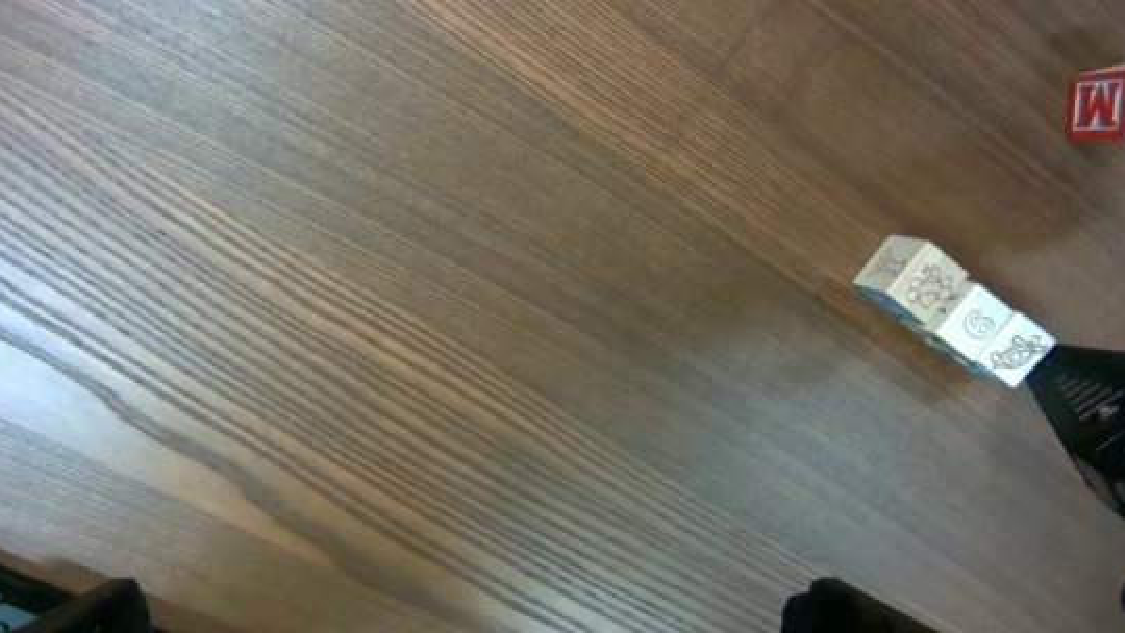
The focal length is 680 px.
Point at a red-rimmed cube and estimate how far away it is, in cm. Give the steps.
Location: (1107, 113)
Endpoints: (1106, 69), (1106, 138)
Size in the image = 138 - 69 = 69 px
Physical size ≈ 3.2 cm
Depth = focal length · physical size / size in the image = 680 · 3.2 / 69 = 31.5 cm
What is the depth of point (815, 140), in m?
0.328
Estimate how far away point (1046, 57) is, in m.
0.325
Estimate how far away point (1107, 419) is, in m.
0.291
